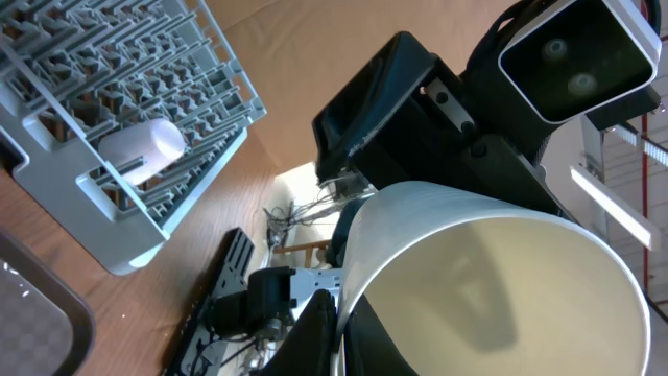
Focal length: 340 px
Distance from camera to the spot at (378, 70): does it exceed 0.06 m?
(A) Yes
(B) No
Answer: A
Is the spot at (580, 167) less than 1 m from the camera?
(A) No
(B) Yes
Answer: A
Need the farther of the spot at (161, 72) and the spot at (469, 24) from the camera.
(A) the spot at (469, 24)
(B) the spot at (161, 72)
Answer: A
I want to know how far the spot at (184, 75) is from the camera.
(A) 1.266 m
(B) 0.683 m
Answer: B
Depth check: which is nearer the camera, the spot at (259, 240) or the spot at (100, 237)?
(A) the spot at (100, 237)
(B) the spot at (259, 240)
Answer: A
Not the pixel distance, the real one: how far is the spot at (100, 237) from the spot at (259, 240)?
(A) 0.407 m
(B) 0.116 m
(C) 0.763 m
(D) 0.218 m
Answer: A
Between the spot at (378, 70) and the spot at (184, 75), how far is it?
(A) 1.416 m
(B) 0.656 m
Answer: B
